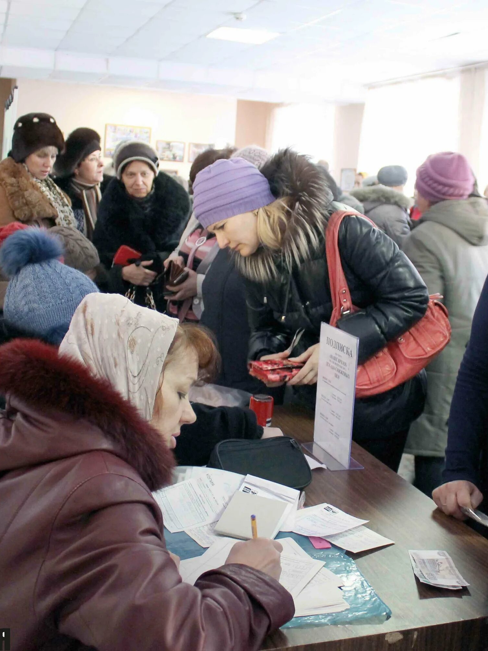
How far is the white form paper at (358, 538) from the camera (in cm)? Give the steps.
Edges: (324, 537), (393, 543)
True span: about 13.7 cm
Span in pixels = sqrt((393 - 324)^2 + (543 - 537)^2) = 69 px
Focal length: about 720 px
Depth = focal length * true span / span in pixels = 720 * 13.7 / 69 = 143.0 cm
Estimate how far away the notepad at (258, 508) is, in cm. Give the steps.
Edges: (223, 511), (280, 524)
True span: about 11.7 cm
Span in pixels = sqrt((280 - 223)^2 + (524 - 511)^2) = 58 px
Depth = focal length * true span / span in pixels = 720 * 11.7 / 58 = 145.2 cm
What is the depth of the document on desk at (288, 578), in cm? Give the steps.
Edges: (181, 561), (313, 578)
True span: about 23.7 cm
Span in pixels = sqrt((313 - 181)^2 + (578 - 561)^2) = 133 px
Depth = focal length * true span / span in pixels = 720 * 23.7 / 133 = 128.3 cm
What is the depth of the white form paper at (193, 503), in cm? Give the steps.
Edges: (159, 507), (244, 476)
True span: about 18.9 cm
Span in pixels = sqrt((244 - 159)^2 + (507 - 476)^2) = 90 px
Depth = focal length * true span / span in pixels = 720 * 18.9 / 90 = 151.2 cm
